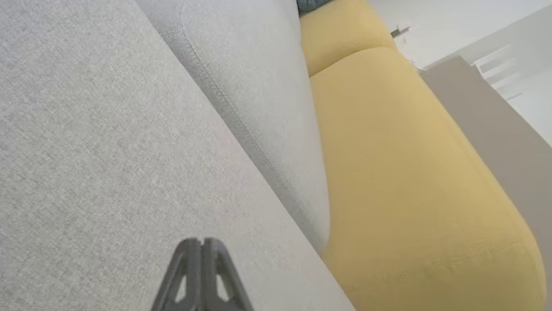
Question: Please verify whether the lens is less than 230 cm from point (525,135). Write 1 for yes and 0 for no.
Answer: 1

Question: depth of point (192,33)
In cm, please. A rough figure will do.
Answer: 61 cm

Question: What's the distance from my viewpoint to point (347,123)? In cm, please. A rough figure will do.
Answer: 129 cm

